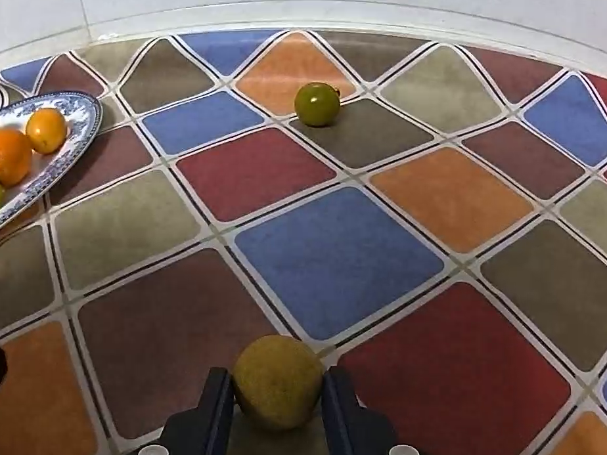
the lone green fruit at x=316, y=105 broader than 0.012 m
Yes
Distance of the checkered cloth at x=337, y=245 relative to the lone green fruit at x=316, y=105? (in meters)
0.104 m
